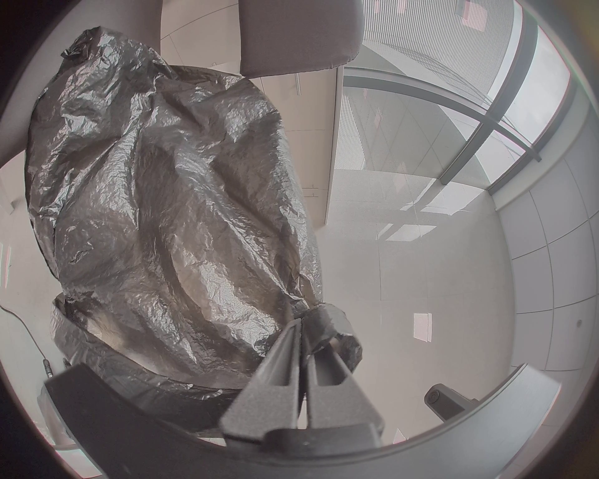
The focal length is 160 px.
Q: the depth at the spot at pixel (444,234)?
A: Roughly 1098 mm from the viewpoint.
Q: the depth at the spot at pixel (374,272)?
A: Roughly 1076 mm from the viewpoint.
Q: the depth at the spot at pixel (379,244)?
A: Roughly 1143 mm from the viewpoint.
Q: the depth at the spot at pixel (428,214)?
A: Roughly 1182 mm from the viewpoint.
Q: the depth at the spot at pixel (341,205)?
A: Roughly 1293 mm from the viewpoint.
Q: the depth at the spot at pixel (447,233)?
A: Roughly 1094 mm from the viewpoint.
